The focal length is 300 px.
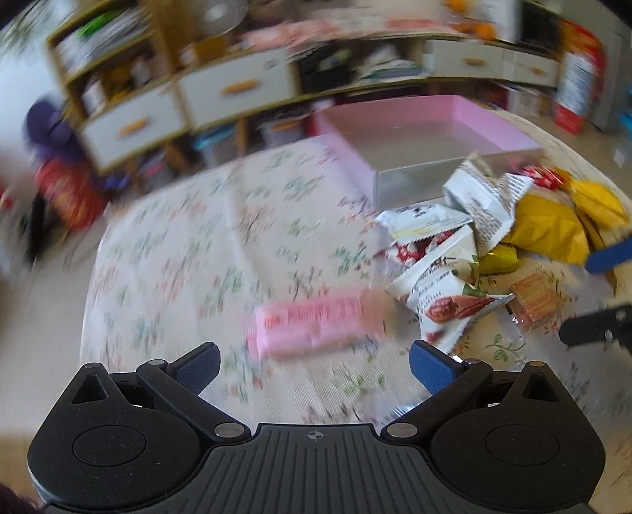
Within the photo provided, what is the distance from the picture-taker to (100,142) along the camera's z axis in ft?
2.510

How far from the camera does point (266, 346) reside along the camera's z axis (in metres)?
0.195

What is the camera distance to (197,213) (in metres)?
0.338

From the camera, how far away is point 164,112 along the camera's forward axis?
31.35 inches

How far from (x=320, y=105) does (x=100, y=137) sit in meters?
0.827

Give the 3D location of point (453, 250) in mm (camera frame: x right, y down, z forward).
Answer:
(96, -17, 194)

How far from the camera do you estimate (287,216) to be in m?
0.309

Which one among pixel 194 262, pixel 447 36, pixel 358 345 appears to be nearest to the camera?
pixel 358 345

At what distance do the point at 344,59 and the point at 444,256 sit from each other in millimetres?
969

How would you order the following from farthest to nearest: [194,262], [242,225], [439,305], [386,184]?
[242,225] → [194,262] → [386,184] → [439,305]

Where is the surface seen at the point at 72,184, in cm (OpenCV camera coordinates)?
(-99.9, -36.2, 85.2)

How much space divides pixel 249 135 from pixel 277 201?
34.69 inches

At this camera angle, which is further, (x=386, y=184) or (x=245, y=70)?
(x=245, y=70)

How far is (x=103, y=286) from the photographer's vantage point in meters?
0.285

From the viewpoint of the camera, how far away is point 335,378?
0.644 ft

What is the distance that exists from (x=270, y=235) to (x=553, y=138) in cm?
54.6

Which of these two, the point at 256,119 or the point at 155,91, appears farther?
the point at 256,119

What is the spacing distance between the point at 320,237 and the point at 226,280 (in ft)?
0.321

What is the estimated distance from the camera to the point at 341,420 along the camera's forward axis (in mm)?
176

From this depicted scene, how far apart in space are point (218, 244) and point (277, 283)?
3.58 inches

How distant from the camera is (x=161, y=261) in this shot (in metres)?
0.295

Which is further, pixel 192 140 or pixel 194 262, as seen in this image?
pixel 192 140

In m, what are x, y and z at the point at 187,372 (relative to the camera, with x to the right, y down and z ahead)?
(-0.051, 0.039, 0.103)
